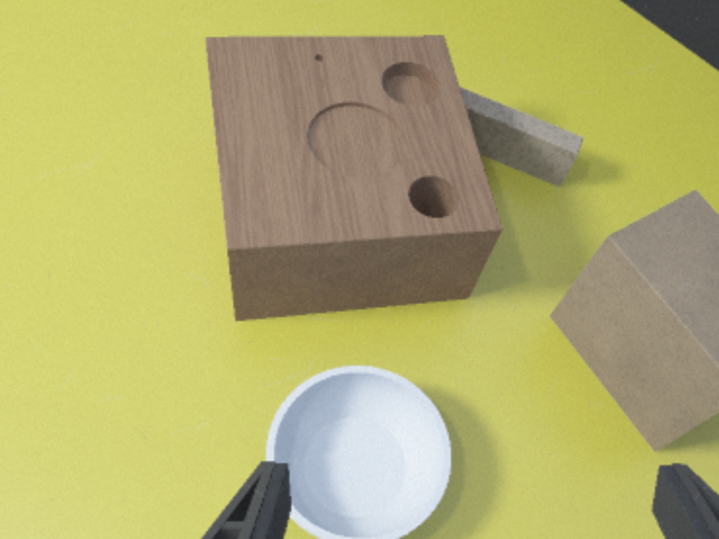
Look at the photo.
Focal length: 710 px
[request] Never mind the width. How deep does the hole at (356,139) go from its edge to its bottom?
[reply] Roughly 0.3 centimeters.
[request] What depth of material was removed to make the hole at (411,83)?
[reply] Roughly 1.0 centimeters.
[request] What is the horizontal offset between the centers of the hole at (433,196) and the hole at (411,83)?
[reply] Roughly 7.6 centimeters.
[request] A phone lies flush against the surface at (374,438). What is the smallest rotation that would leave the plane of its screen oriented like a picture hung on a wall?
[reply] Roughly 90°.
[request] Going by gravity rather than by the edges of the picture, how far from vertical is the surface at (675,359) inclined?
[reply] Roughly 0°.
